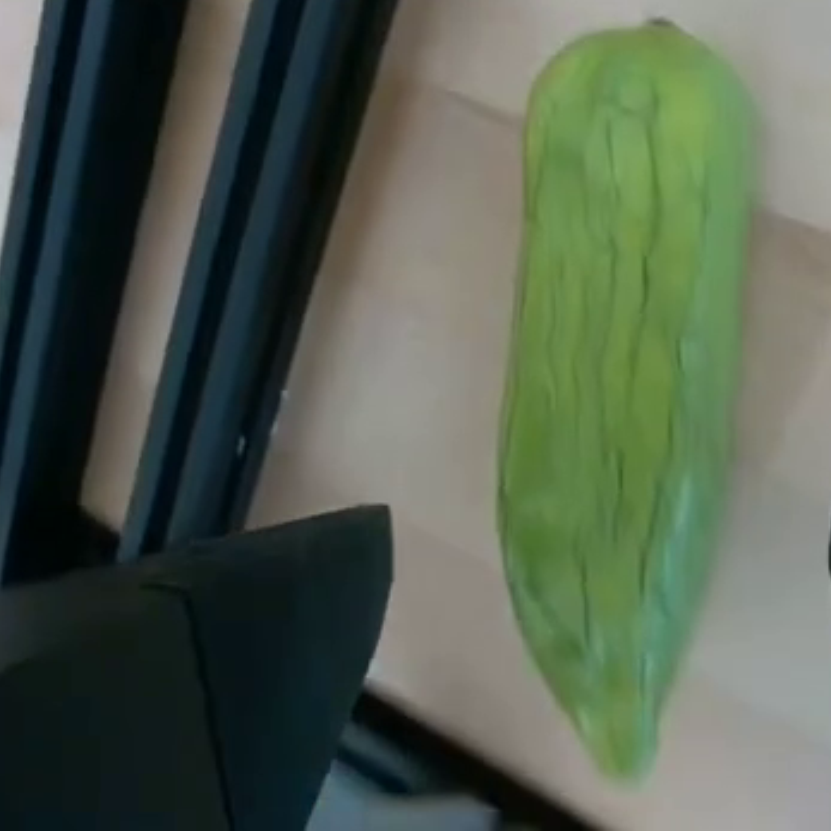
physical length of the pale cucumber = 13 centimetres
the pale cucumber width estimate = 4 centimetres
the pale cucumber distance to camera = 14 centimetres
